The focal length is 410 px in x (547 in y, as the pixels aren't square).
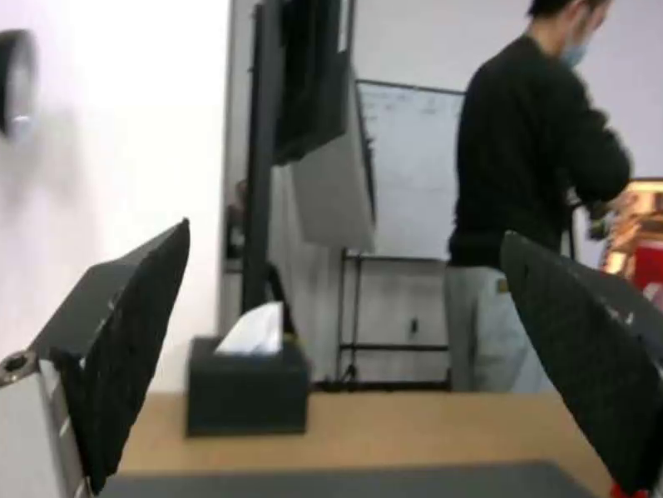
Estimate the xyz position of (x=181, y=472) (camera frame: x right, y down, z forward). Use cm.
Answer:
(-20.4, 22.8, 54.0)

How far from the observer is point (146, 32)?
695mm

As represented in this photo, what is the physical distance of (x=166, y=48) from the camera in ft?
2.314

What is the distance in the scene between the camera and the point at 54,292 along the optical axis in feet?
2.232

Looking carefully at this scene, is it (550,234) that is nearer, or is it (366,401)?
(366,401)

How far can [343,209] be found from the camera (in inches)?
75.39

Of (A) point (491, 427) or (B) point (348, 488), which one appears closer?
(B) point (348, 488)

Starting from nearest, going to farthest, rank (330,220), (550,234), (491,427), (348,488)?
(348,488) < (491,427) < (550,234) < (330,220)

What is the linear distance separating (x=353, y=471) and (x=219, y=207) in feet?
1.376

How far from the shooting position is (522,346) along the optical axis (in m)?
1.246

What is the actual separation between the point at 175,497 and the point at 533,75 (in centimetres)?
128.9

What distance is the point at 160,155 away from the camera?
71.5cm

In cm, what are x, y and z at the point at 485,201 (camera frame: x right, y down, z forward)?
(50.6, -11.9, 135.5)

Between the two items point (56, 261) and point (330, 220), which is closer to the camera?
point (56, 261)

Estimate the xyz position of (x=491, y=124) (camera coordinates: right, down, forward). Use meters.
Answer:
(0.521, -0.305, 1.342)

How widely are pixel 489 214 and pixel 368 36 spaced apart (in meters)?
2.023

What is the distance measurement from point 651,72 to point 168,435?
4260 mm

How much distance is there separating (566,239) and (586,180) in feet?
0.579

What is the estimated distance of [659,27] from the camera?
11.241 ft

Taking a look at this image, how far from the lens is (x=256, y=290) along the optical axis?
942 millimetres

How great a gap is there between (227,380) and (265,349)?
8.9 cm

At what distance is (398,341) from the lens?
130.74 inches

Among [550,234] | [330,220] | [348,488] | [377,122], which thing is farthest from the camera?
[377,122]
